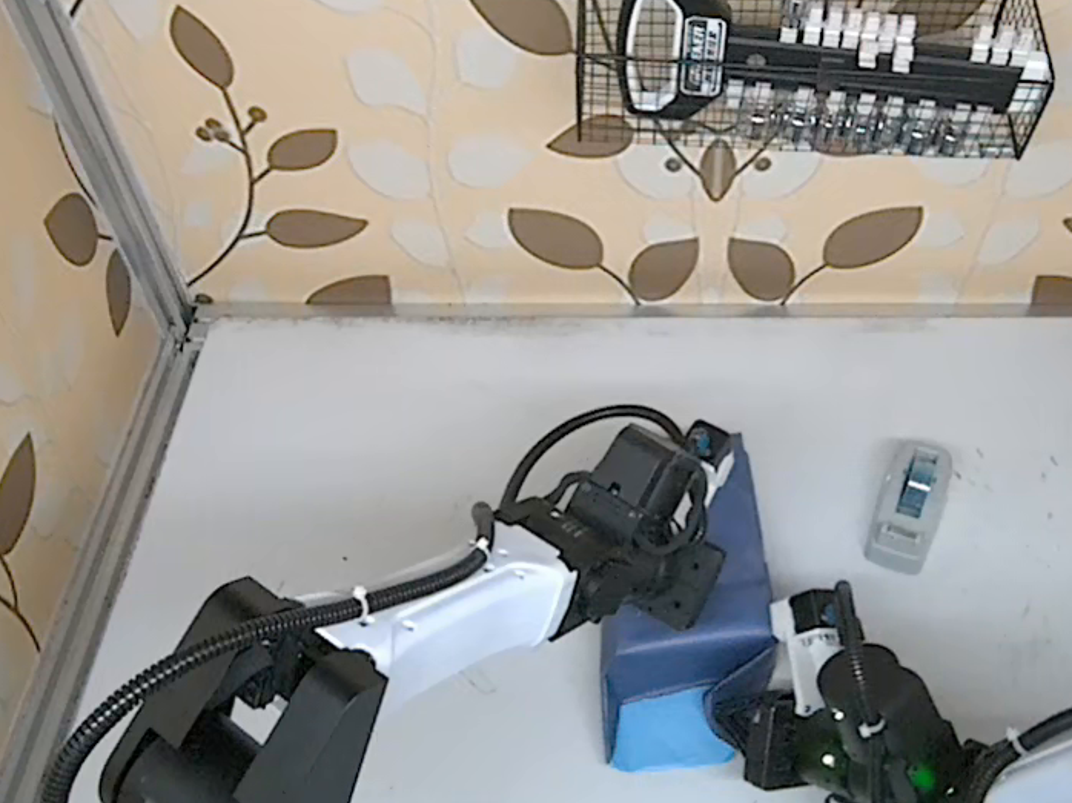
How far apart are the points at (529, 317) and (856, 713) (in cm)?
63.8
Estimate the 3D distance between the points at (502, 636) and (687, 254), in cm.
67.1
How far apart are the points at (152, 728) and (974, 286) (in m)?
0.979
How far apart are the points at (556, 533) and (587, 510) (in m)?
0.060
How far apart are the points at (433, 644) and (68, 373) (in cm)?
68.7
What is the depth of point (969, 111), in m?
0.869
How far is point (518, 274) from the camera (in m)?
1.219
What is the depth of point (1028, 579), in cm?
101.5
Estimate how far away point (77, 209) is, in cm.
109.3
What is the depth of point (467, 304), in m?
1.260
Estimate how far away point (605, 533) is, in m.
0.730
